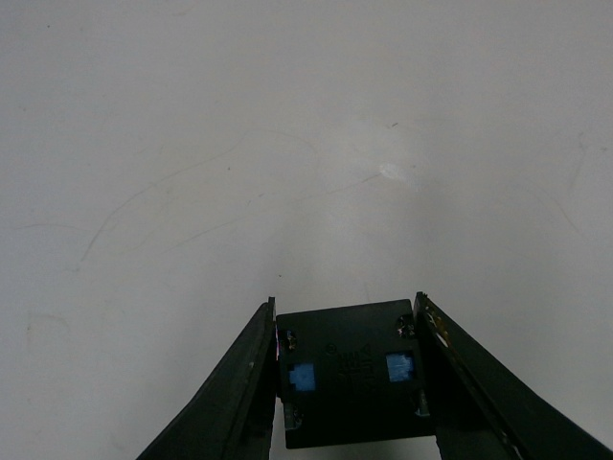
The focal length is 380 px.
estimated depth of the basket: not in frame
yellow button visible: NO
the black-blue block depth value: 8.5 cm
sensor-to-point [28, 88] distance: 24.5 cm
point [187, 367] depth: 16.3 cm
